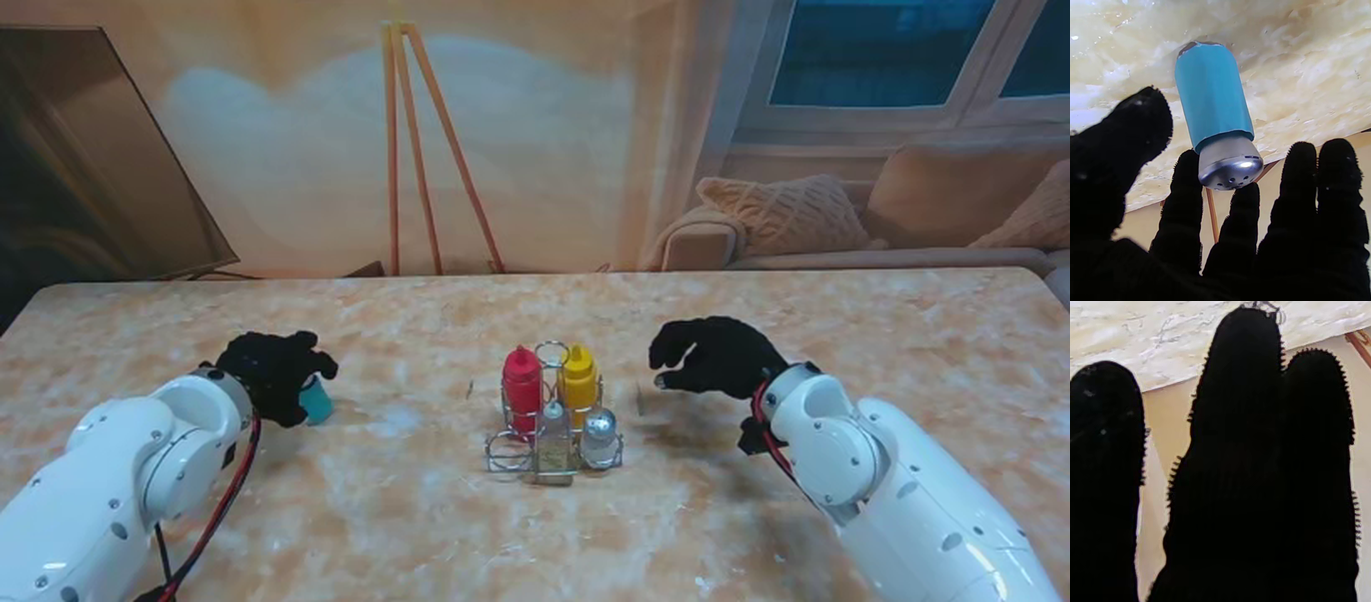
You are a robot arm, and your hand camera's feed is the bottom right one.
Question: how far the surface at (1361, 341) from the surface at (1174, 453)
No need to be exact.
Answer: 228 millimetres

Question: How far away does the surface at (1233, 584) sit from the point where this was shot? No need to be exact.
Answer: 81 millimetres

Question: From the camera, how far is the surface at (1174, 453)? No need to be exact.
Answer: 392 millimetres

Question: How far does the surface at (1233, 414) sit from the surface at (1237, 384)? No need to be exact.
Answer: 6 millimetres

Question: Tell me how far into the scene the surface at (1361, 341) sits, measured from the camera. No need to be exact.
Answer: 481 millimetres

